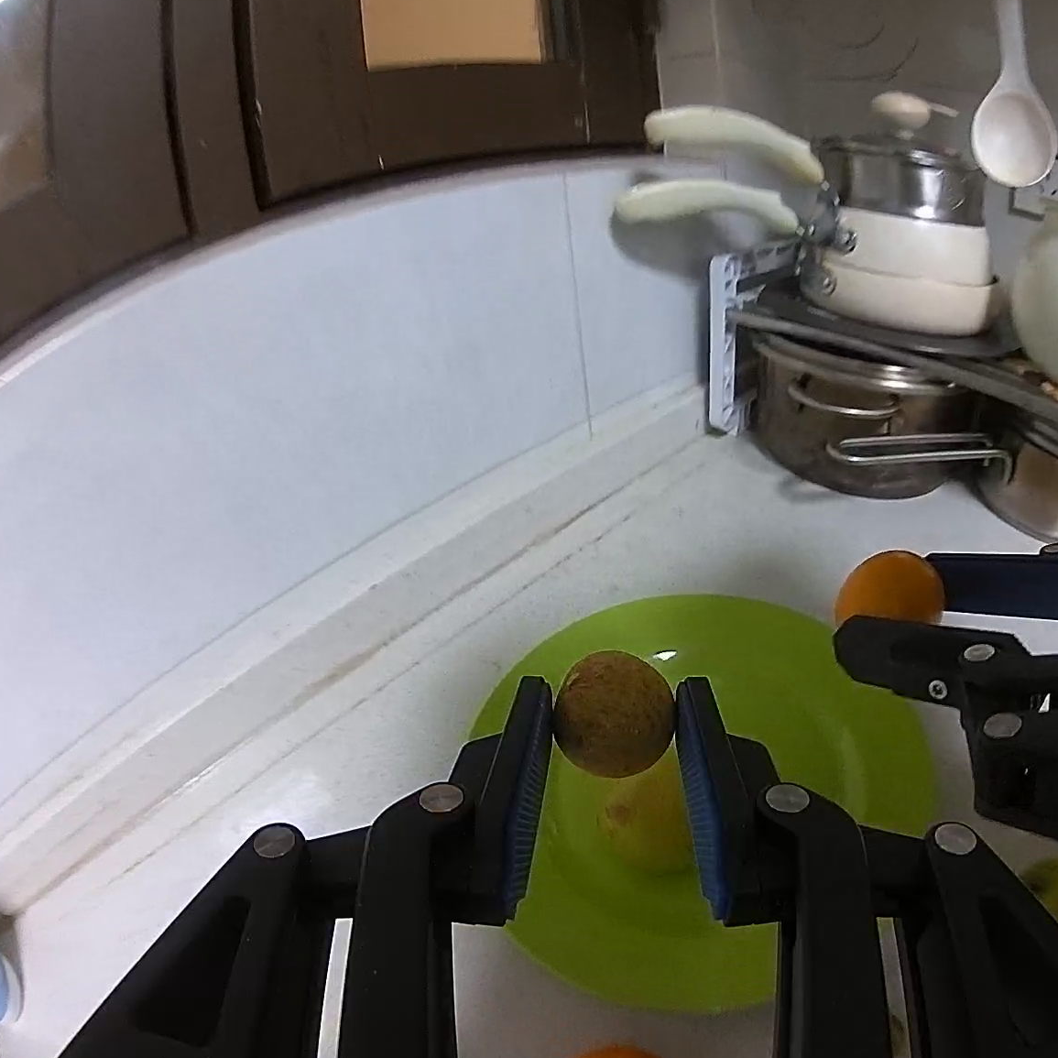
<question>A robot ignoring depth compares the image sizes of the green apple near x=642, y=823 and the small brown fruit near x=616, y=706. Would it overestimate or underestimate the true size of the small brown fruit near x=616, y=706 relative to the green apple near x=642, y=823?</question>
<answer>Overestimate</answer>
<question>Suppose the small brown fruit near x=616, y=706 and the green apple near x=642, y=823 were aligned directly in front of the lens, one behind the other. Which would be hidden, the green apple near x=642, y=823 or the small brown fruit near x=616, y=706?</question>
<answer>The green apple</answer>
